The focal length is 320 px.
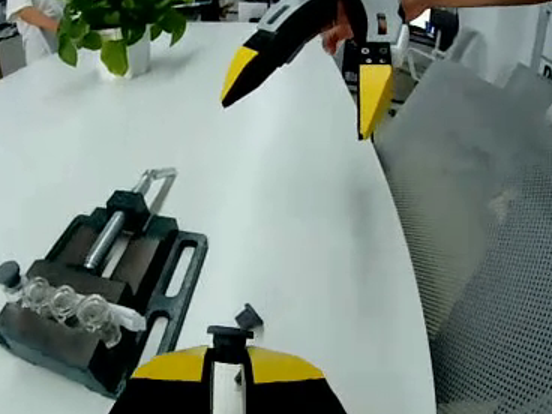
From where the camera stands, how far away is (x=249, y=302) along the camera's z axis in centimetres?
22.7

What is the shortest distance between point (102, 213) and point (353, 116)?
445mm

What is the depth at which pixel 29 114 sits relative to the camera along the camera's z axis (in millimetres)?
490

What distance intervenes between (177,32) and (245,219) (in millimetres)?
619

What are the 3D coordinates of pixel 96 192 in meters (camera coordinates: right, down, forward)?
(-0.196, -0.017, 0.308)

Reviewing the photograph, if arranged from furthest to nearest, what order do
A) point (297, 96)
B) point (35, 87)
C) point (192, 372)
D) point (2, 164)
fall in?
1. point (35, 87)
2. point (297, 96)
3. point (2, 164)
4. point (192, 372)

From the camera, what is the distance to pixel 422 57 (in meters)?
2.036

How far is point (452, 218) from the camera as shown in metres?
0.280

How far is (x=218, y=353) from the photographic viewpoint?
113 mm

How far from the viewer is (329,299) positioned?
236 mm

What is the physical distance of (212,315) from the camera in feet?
0.701

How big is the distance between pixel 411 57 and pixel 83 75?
228.5cm

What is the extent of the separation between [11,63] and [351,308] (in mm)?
5619

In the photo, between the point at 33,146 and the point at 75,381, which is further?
the point at 33,146

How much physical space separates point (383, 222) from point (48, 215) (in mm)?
352

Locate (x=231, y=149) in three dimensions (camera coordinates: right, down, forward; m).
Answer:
(-0.056, -0.075, 0.402)

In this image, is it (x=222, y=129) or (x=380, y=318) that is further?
(x=222, y=129)

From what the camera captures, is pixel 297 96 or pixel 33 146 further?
pixel 297 96

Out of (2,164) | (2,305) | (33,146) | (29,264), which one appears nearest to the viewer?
(2,305)

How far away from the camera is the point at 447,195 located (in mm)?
296

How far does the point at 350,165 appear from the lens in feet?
1.309

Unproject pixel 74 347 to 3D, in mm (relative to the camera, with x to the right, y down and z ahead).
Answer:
(-106, 78, 134)

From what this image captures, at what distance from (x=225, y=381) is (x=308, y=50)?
1087 mm
